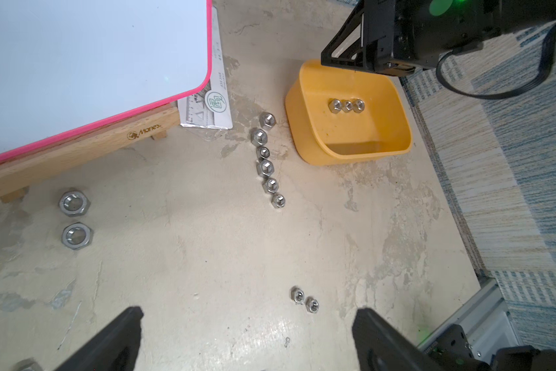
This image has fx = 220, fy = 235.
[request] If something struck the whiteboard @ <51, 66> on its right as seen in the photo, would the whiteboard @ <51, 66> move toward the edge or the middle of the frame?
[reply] the edge
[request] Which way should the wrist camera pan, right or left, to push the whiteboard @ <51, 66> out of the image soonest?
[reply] right
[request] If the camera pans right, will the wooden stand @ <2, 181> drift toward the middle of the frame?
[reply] no
